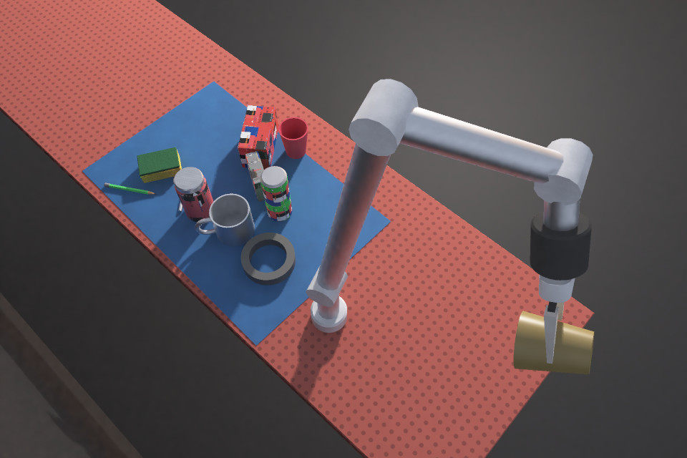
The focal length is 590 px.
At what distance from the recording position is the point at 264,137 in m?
1.293

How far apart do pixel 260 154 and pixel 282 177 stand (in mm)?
155

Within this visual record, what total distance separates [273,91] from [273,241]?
17.23 inches

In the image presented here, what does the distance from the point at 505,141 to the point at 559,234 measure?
0.485ft

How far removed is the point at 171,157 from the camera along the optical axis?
131.4 centimetres

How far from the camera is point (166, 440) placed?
187.3 cm

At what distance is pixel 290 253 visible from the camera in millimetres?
1199

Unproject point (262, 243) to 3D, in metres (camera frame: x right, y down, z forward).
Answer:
(-0.168, 0.030, 1.225)

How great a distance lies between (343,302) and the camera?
3.725 feet

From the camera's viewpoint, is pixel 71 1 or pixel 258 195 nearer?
pixel 258 195

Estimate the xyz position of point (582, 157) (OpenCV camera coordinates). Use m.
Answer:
(0.273, -0.081, 0.677)

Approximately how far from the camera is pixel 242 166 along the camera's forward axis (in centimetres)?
133.5

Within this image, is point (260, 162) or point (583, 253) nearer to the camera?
point (583, 253)

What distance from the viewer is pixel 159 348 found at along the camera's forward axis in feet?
6.649

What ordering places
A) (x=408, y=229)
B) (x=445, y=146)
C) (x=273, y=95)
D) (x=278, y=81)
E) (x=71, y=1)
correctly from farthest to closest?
(x=278, y=81), (x=71, y=1), (x=273, y=95), (x=408, y=229), (x=445, y=146)

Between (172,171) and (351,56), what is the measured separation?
1.633 metres

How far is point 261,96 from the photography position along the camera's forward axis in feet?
4.762
